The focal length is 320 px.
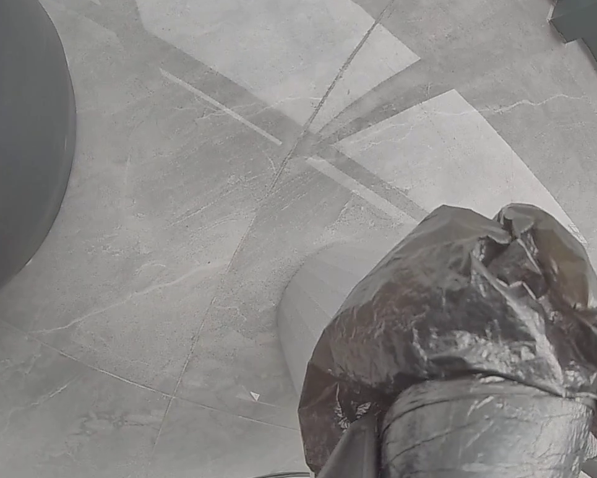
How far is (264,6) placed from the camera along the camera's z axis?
327 mm

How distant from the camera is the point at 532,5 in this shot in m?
0.42

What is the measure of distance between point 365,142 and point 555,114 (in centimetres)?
42.2

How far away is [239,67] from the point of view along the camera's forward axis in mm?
331

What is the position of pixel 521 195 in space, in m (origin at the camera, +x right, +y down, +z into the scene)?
(0.367, -0.078, 0.447)

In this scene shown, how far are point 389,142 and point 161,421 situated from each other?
0.44 metres

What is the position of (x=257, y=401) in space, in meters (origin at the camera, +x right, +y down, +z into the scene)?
(-0.057, 0.197, 0.372)

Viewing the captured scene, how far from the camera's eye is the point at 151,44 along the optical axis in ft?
1.00

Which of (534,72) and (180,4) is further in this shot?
(534,72)

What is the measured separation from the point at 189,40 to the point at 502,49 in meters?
0.47

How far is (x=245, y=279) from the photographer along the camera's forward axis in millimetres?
356

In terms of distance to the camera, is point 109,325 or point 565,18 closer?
point 109,325

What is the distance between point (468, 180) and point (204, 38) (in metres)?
0.39

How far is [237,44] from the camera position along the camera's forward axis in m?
0.33

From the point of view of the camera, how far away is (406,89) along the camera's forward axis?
379 millimetres

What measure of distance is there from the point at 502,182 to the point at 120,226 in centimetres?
51.8

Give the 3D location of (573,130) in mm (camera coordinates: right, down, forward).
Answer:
(540, -233, 473)

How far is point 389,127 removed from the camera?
1.241 feet

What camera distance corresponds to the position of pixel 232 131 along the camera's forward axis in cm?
33.7

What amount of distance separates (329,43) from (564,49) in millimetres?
529
